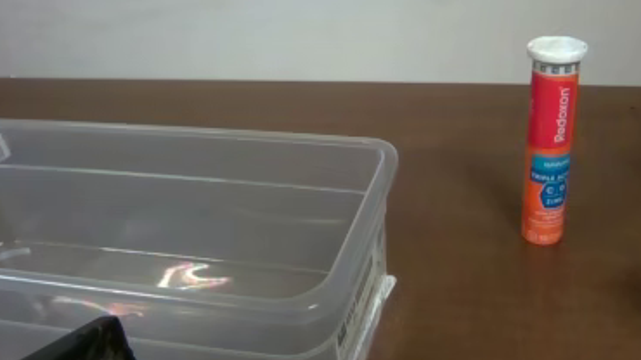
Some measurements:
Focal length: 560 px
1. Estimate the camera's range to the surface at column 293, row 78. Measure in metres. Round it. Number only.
0.66
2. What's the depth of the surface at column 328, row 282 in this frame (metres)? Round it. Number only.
0.22
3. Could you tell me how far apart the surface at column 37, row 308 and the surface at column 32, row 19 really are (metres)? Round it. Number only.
0.57
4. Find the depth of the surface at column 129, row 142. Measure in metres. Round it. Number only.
0.36
